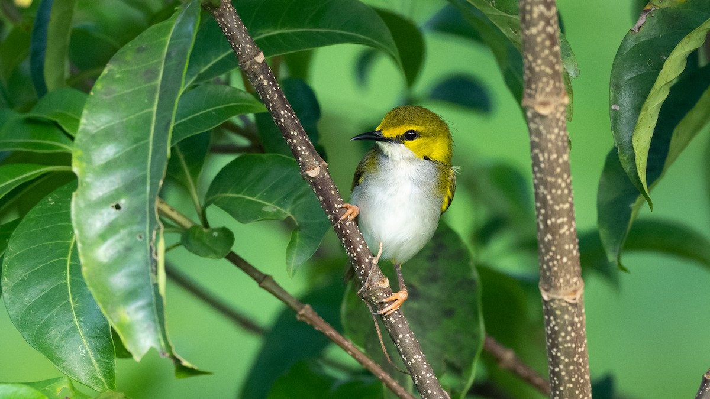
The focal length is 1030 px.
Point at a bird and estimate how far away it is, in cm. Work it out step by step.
Location: (402, 187)
Endpoints: (380, 314), (416, 106)
Apparent size = √((416 - 380)² + (314 - 106)²) = 211 px
Real size ≈ 7.4 cm
Distance = focal length · real size / apparent size = 1030 · 7.4 / 211 = 36.1 cm
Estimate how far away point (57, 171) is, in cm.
32.0
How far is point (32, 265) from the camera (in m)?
0.273
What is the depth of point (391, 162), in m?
0.366
